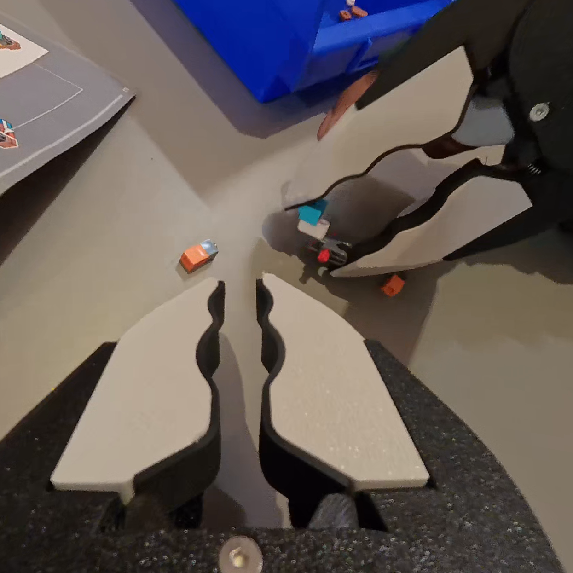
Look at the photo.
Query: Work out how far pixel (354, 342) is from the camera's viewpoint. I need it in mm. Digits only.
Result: 96
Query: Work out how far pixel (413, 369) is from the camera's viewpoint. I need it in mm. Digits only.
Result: 219
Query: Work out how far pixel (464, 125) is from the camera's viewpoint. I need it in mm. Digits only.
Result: 186
